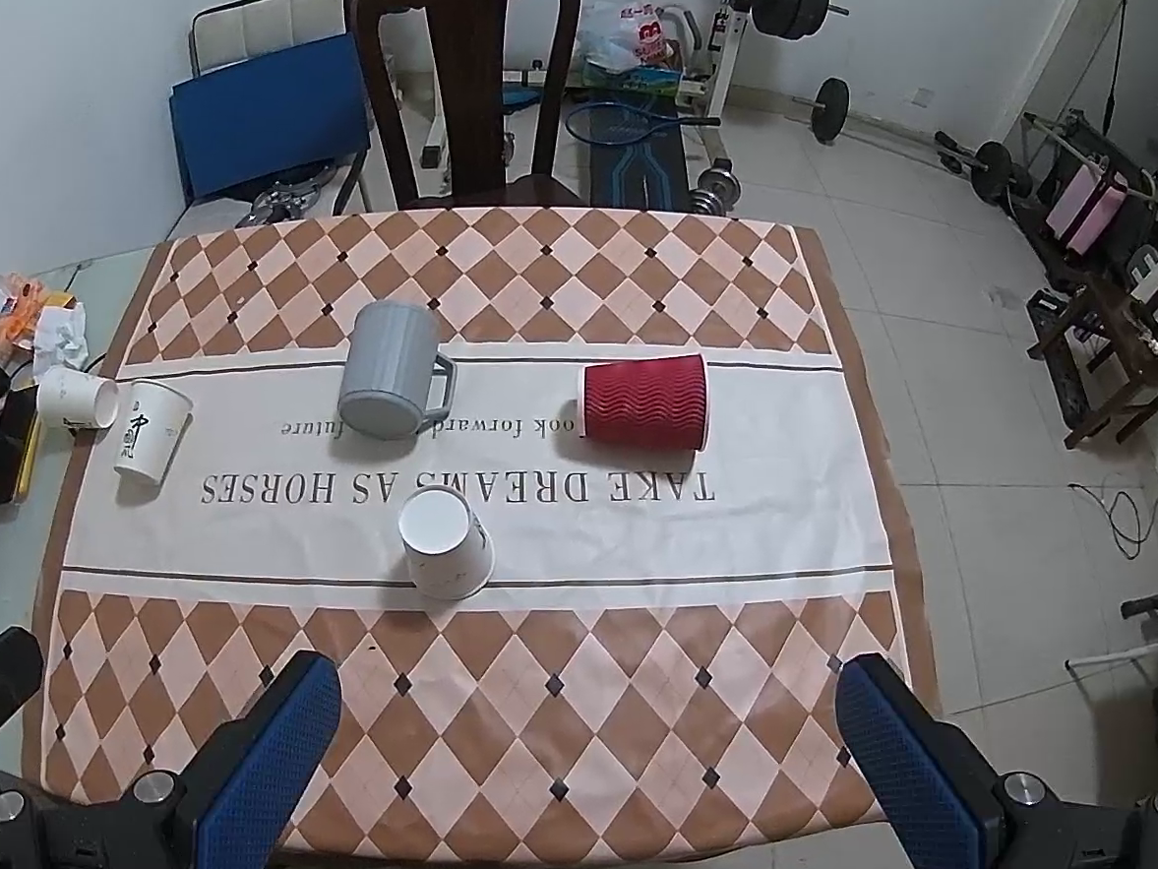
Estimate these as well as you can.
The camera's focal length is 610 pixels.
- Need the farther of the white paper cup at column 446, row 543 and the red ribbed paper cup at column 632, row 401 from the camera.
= red ribbed paper cup
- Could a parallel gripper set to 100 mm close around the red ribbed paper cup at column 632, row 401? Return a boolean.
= True
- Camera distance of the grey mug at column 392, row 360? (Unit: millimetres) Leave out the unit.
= 482
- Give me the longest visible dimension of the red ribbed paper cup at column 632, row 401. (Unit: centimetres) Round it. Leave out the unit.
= 11
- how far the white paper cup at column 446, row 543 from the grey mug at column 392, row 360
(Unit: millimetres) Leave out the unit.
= 174
